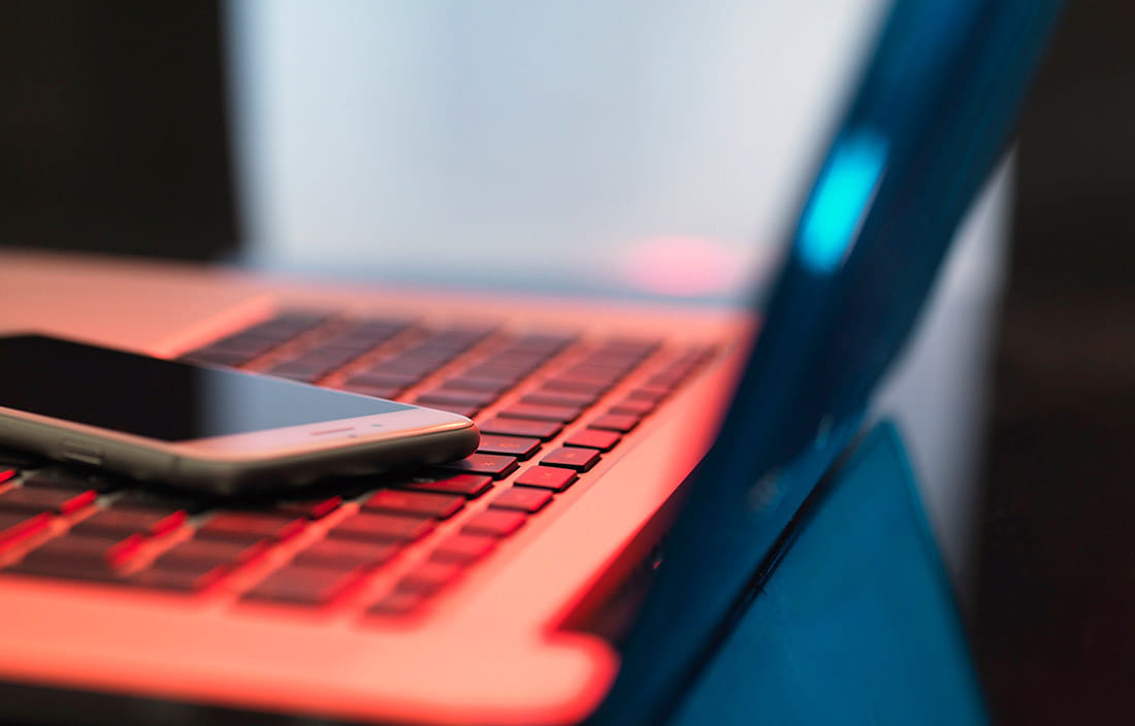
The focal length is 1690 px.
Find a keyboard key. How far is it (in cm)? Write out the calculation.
Location: (67, 570)
Edge pixels: (6, 567), (126, 581)
Span in pixels = sqrt((126 - 6)**2 + (581 - 567)**2) = 121 px
Physical span ~ 1.8 cm
Distance = focal length * physical span / span in pixels = 1690 * 1.8 / 121 = 25.1 cm
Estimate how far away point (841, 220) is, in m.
0.236
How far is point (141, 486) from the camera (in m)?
0.291
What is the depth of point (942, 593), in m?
0.312
